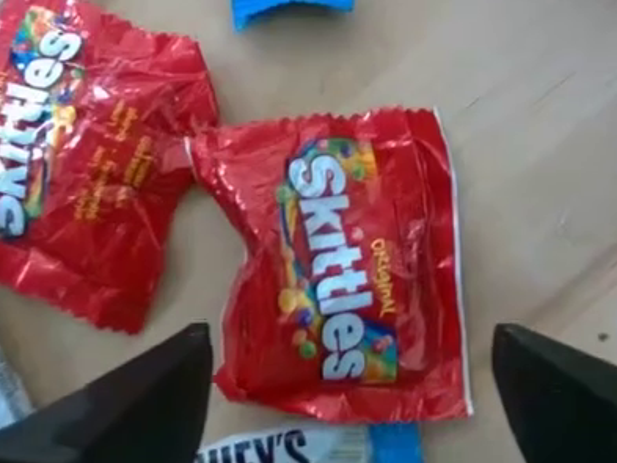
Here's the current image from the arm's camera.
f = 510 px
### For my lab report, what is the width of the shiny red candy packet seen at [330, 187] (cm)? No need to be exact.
5

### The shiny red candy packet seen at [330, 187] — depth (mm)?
121

